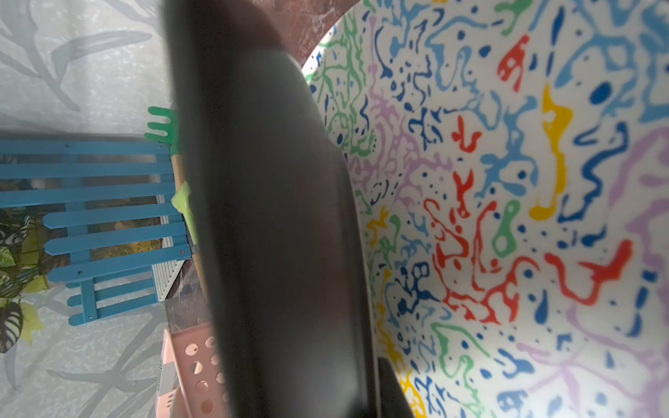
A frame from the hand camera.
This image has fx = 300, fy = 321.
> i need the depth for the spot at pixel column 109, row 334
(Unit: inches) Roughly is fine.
29
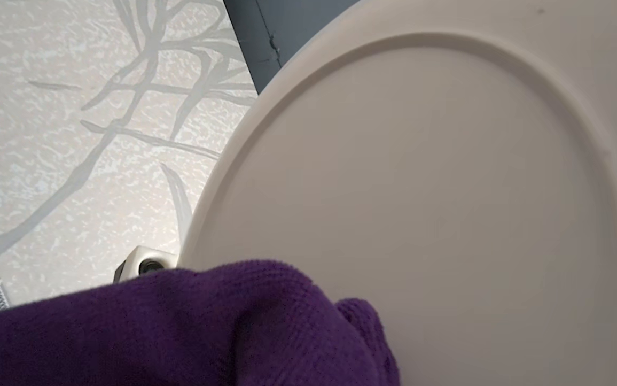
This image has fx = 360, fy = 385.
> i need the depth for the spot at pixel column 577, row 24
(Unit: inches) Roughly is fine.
4
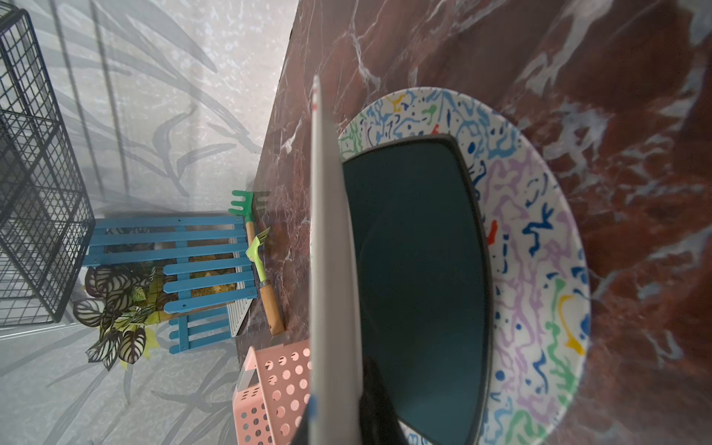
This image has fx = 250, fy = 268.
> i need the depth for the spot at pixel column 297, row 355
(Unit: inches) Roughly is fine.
12
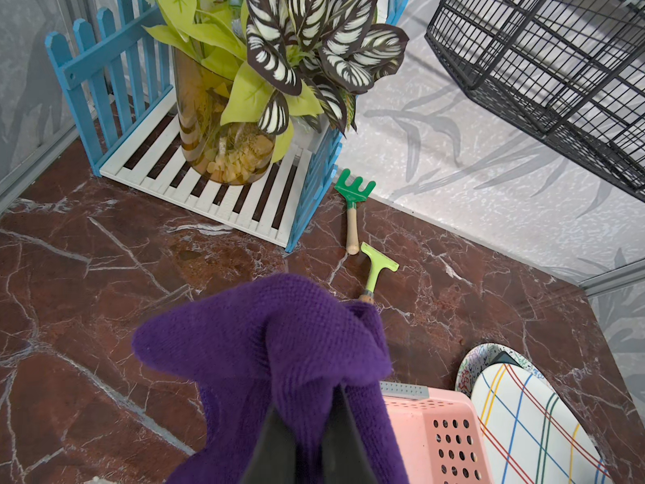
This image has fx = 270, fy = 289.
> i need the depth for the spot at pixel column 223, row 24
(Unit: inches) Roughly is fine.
9
